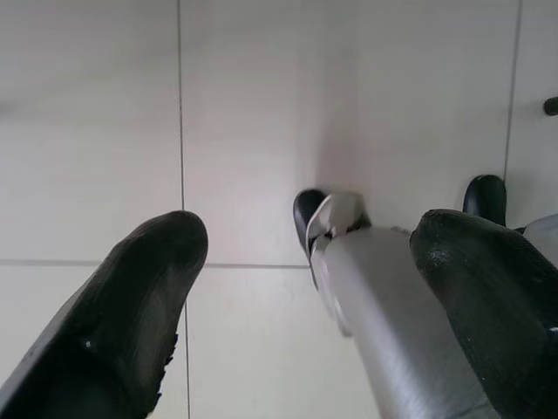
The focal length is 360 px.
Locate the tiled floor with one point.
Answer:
(262,105)

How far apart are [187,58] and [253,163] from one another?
21.9 cm

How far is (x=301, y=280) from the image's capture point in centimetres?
66.6

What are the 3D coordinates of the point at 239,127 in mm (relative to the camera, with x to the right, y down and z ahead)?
(-77, -147, 625)

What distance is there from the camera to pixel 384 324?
0.469ft

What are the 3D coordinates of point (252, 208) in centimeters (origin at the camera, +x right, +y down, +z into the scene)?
(-5.4, -0.3, 63.7)

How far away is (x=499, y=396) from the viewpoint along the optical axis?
6.9 centimetres

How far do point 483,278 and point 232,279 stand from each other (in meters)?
0.627

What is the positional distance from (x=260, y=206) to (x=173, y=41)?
12.98 inches

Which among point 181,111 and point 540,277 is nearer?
point 540,277

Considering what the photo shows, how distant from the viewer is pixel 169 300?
77mm

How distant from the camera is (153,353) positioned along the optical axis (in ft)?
0.226

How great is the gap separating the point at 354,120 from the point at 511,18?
313 millimetres

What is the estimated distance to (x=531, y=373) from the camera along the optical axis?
0.062m

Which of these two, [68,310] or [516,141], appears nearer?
[68,310]

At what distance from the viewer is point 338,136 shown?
62.0cm

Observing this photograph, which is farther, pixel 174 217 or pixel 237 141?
pixel 237 141

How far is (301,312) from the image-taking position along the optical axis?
0.670 metres
